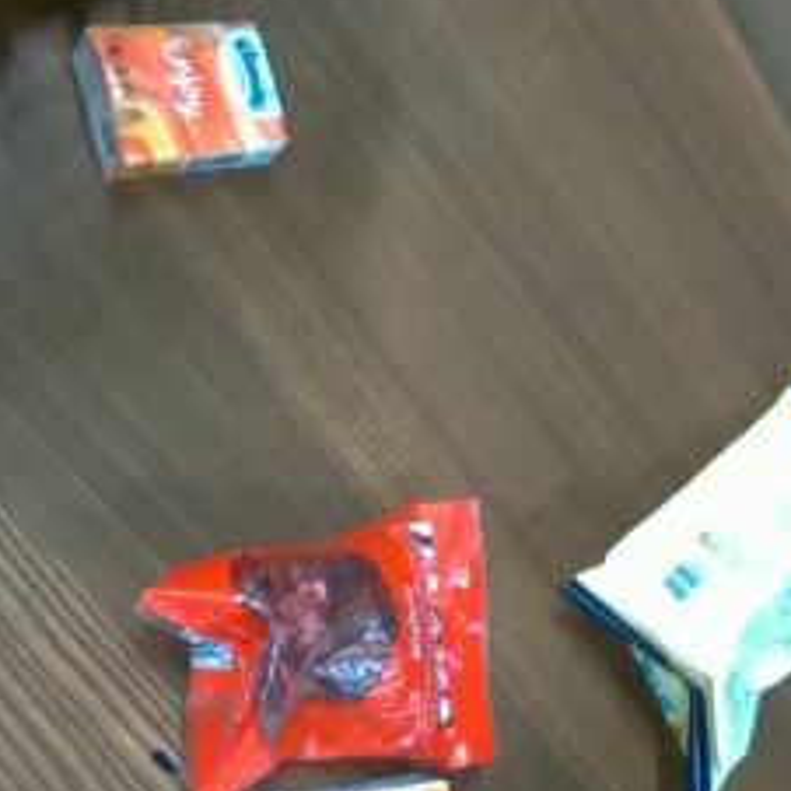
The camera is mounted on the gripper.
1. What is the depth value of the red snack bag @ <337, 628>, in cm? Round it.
43 centimeters
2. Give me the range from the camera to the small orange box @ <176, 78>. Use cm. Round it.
44 centimeters
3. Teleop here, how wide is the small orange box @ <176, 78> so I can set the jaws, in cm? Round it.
8 centimeters
